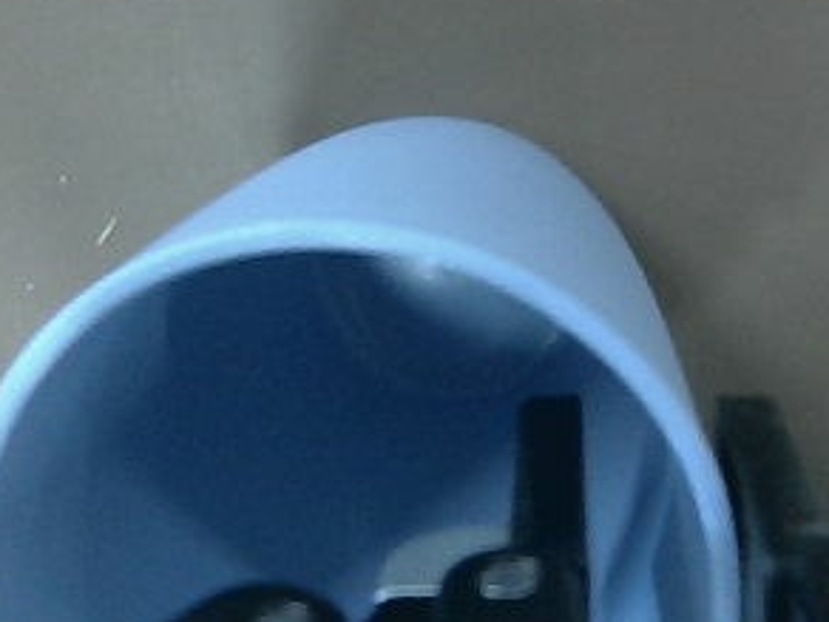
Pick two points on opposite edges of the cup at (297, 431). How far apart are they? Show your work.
Physical size ≈ 7.4 cm
Edge pixels: (5, 375), (730, 514)
Size in pixels = √((730 − 5)² + (514 − 375)²) = 738 px
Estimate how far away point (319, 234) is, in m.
0.133
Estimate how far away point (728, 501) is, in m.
0.138
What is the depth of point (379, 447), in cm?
22.0
